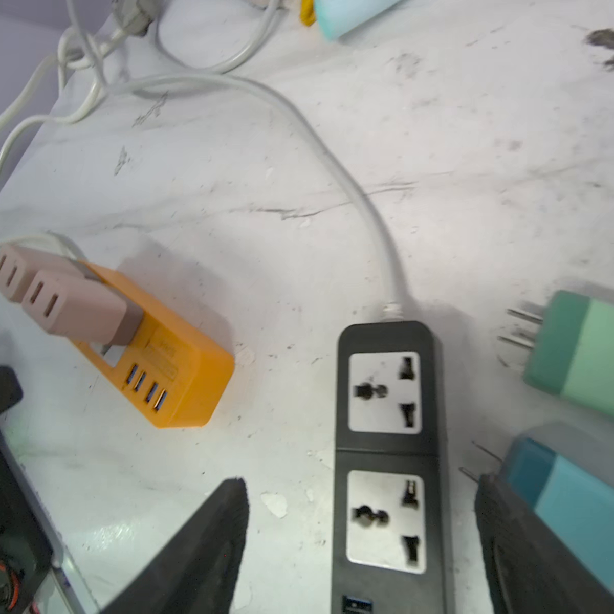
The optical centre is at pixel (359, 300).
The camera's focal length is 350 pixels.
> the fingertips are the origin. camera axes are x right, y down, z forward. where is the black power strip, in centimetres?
(1.6, 4.7, 5.0)
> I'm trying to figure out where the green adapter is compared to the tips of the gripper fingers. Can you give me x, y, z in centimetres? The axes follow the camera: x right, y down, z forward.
(10.0, -2.9, 4.5)
